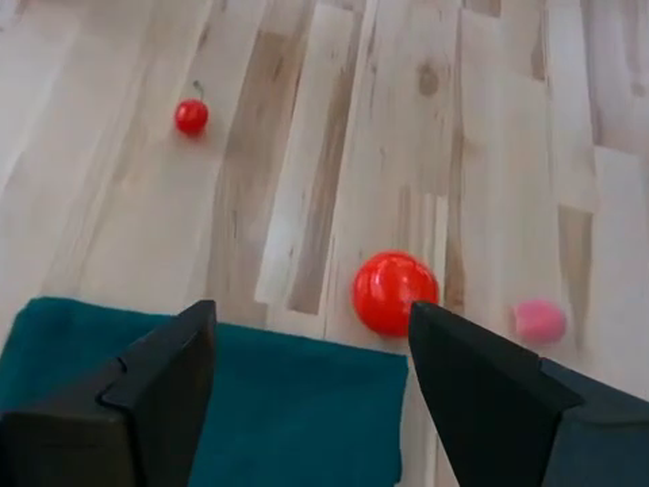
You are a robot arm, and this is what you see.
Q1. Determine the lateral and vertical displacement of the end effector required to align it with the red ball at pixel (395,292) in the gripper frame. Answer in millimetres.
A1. right by 59 and down by 63

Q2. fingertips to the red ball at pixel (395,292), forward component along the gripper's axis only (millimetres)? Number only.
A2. 147

